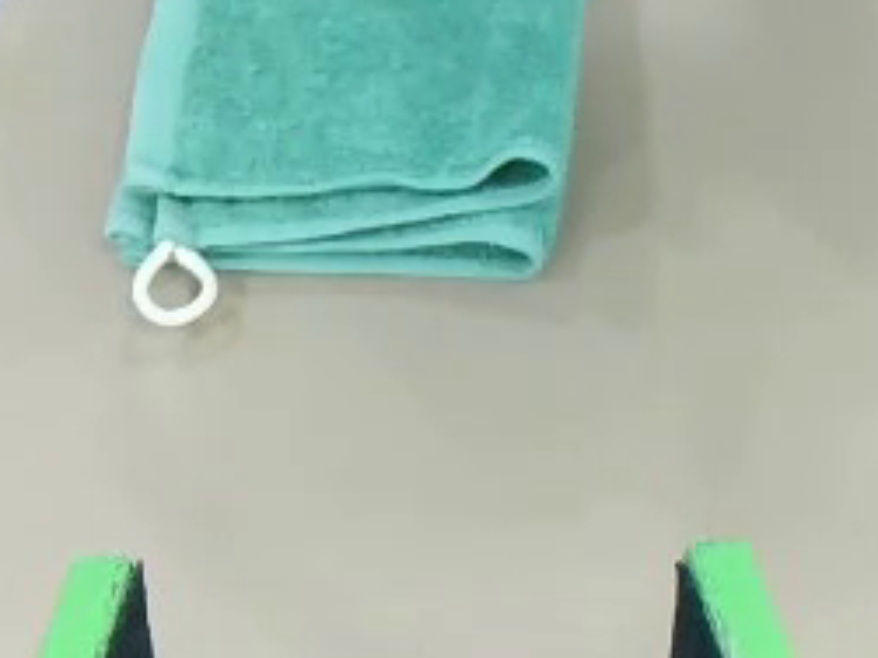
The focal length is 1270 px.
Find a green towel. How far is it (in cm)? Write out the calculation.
Location: (358, 82)
Edge pixels: (142, 67), (576, 81)
Apparent size = √((576 - 142)² + (81 - 67)²) = 434 px
Real size ≈ 16.9 cm
Distance from the camera = focal length × real size / apparent size = 1270 × 16.9 / 434 = 49.5 cm
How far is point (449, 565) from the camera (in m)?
0.400
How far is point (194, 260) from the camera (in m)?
0.463
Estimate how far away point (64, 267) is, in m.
0.473
